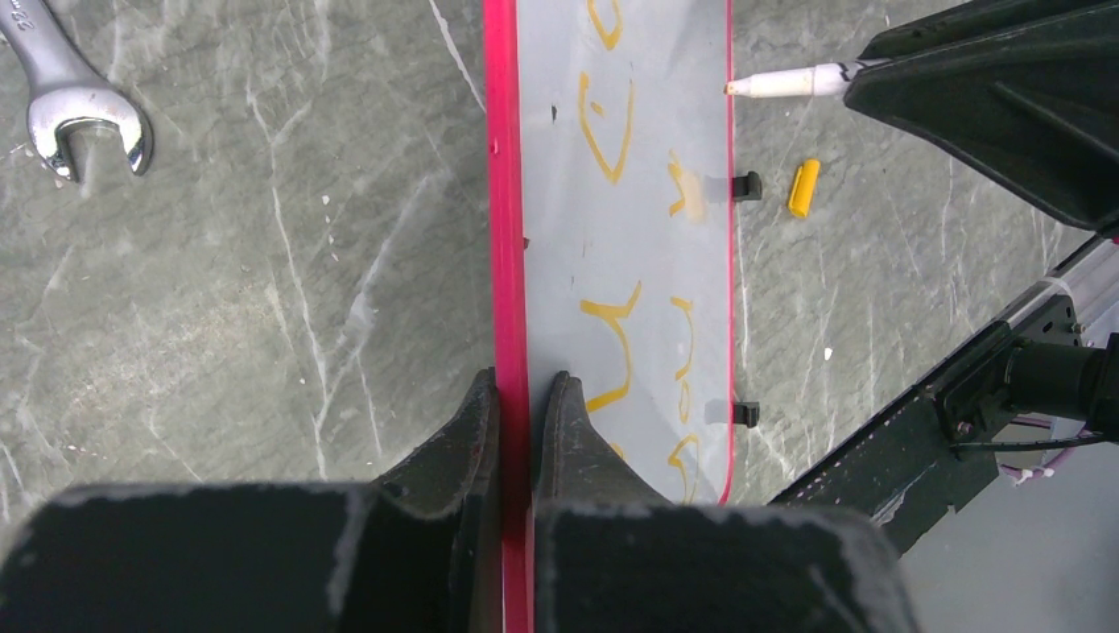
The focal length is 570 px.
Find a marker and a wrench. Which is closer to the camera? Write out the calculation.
Marker: at (817, 79), depth ≈ 18.3 cm
Wrench: at (75, 99), depth ≈ 24.7 cm
Comparison: 18.3 < 24.7
Closer: marker
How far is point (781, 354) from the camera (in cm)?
41.9
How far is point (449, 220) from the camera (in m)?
0.320
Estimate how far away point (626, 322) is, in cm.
18.6
